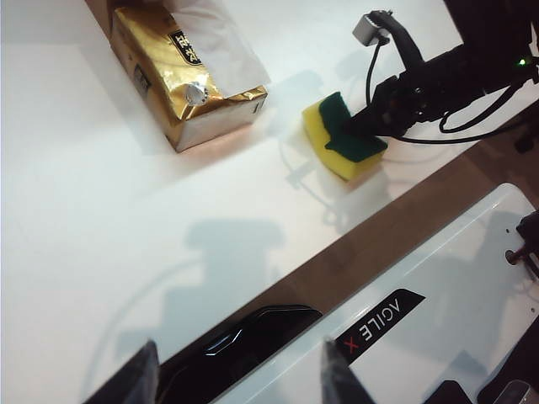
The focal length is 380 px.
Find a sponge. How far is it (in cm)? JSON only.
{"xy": [349, 155], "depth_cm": 44.7}
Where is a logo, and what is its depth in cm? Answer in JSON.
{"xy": [360, 337], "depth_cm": 39.2}
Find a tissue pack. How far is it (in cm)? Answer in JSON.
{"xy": [156, 54], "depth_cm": 35.5}
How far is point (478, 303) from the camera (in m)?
0.461
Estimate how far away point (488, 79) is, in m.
0.351
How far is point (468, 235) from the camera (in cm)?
49.5
